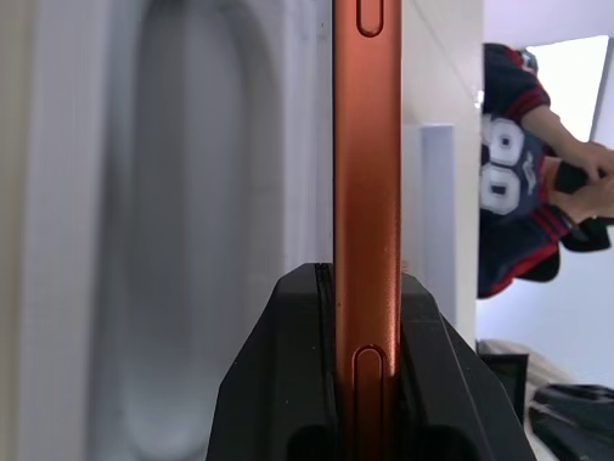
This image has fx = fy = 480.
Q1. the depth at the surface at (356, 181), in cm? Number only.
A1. 6.2

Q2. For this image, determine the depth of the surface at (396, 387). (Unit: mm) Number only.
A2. 63

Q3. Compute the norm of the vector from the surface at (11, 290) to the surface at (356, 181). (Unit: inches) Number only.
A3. 2.7

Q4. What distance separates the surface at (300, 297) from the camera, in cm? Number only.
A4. 7.7

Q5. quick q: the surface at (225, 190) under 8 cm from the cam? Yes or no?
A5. No

